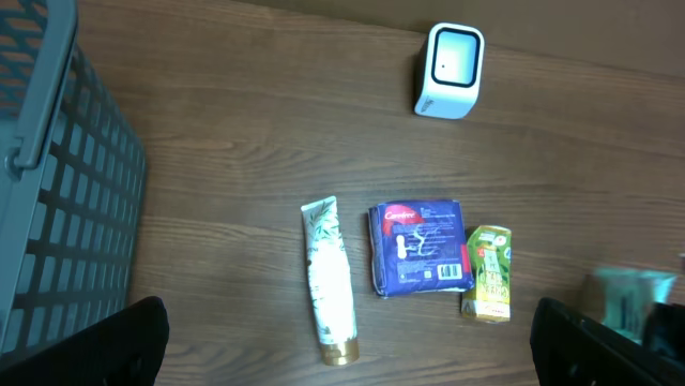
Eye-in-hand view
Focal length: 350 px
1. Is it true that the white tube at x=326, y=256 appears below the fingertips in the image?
No
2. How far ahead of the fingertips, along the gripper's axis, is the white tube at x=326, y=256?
29.7 centimeters
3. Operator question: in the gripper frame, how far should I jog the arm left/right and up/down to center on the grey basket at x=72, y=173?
Left by 21.7 centimeters, down by 3.3 centimeters
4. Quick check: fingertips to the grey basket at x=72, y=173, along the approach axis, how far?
18.2 centimeters
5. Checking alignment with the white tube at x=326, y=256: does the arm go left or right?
Left
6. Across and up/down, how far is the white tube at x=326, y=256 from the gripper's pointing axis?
Left by 2.3 centimeters, down by 19.7 centimeters
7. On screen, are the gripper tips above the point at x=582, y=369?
Yes
